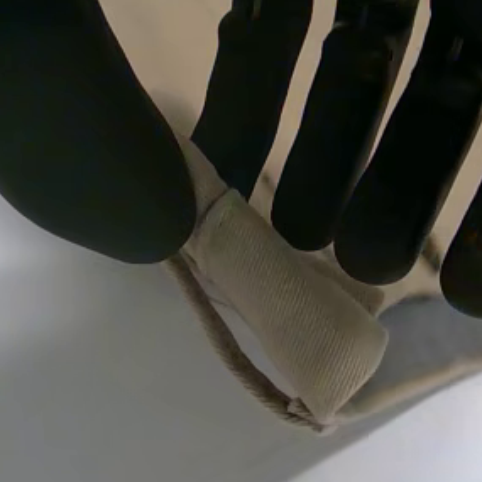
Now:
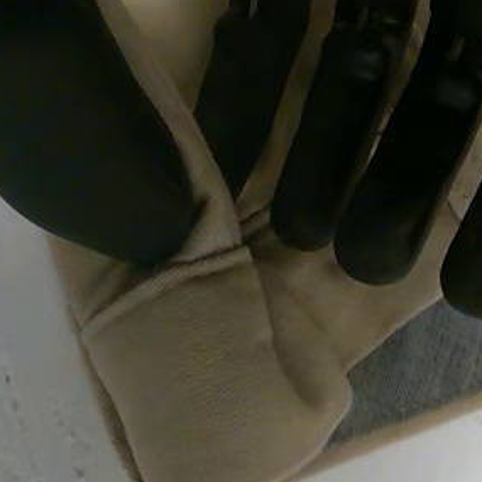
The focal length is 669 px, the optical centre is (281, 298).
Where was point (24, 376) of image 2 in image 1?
out of view
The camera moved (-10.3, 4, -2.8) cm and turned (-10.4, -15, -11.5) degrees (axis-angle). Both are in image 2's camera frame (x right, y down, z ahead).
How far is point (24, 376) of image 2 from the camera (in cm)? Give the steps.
In image 1: out of view, so can't triangulate
Depth ~ 12.2 cm
